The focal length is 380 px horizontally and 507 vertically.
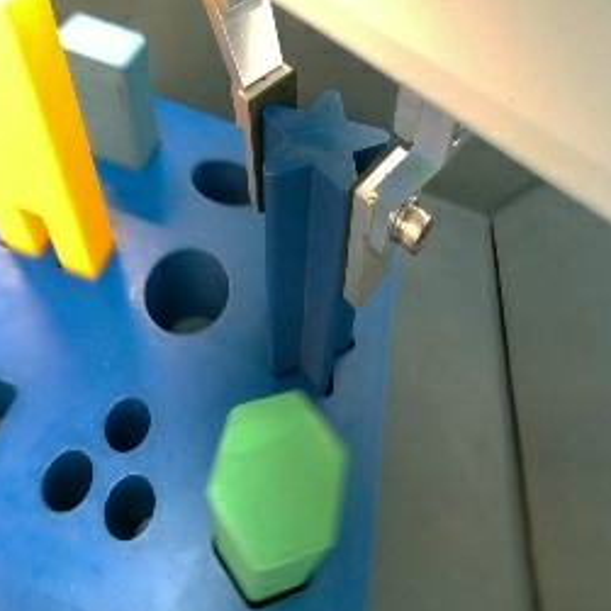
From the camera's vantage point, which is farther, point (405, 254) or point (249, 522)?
point (405, 254)

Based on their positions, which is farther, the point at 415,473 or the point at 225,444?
the point at 415,473

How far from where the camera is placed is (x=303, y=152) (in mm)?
122

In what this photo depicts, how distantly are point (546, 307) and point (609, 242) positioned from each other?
0.048 metres

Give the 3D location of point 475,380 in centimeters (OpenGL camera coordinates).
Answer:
(11.5, -3.8, -25.9)

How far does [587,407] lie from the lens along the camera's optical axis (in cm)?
21.9

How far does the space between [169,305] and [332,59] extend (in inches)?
7.65

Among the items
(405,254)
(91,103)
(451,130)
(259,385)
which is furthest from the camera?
(405,254)

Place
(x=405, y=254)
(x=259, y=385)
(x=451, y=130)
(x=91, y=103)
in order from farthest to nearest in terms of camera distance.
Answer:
(x=405, y=254) → (x=91, y=103) → (x=259, y=385) → (x=451, y=130)

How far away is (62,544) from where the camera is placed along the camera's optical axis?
137mm

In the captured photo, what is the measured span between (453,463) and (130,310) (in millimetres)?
195

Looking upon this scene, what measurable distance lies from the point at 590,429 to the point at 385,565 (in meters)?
0.129

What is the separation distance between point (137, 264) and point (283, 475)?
0.432 feet

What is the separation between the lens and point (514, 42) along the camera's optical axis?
2.43 inches

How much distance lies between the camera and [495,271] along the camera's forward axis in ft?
1.018

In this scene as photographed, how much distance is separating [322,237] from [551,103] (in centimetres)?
7.4

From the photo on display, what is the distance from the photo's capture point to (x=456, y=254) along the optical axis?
0.312 metres

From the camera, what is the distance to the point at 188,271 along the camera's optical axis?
8.61 inches

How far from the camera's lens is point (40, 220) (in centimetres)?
18.7

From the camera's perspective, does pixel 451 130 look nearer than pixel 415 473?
Yes

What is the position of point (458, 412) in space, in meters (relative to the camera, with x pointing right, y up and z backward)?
(0.099, -0.052, -0.246)

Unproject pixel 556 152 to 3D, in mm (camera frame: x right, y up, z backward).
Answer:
(42, 19, -63)

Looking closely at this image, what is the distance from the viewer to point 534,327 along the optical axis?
10.32 inches
